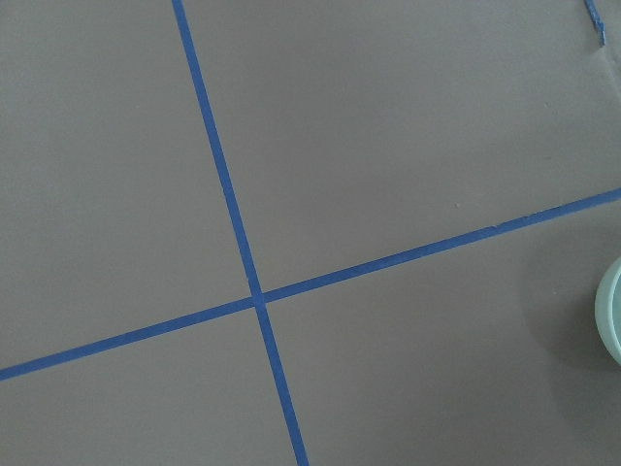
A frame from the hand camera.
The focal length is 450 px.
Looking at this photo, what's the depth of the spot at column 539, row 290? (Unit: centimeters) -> Approximately 42 cm.
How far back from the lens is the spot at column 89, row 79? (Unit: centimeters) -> Approximately 45 cm.
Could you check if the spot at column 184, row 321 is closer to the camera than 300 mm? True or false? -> False.
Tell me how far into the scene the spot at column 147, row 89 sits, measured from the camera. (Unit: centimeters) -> Approximately 45 cm.
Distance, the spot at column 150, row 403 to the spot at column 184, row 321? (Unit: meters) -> Approximately 0.08 m.
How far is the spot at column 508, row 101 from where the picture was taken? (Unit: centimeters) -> Approximately 45 cm.
